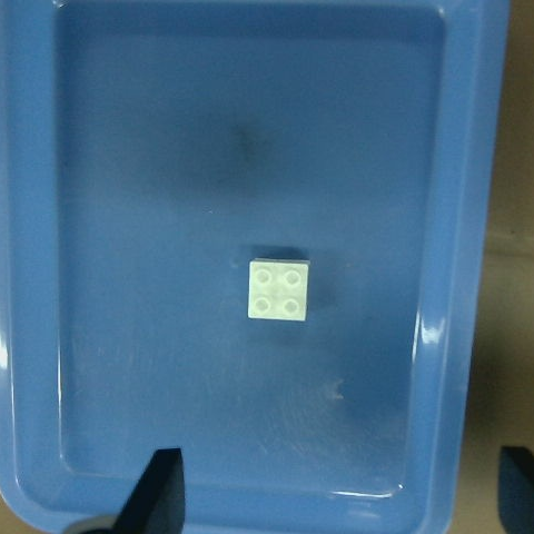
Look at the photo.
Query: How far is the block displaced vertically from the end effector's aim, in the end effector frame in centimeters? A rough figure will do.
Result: The block is 4 centimeters up.
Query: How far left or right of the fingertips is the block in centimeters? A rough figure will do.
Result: From here, 3 centimeters left.
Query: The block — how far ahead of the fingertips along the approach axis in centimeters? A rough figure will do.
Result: 13 centimeters or so.
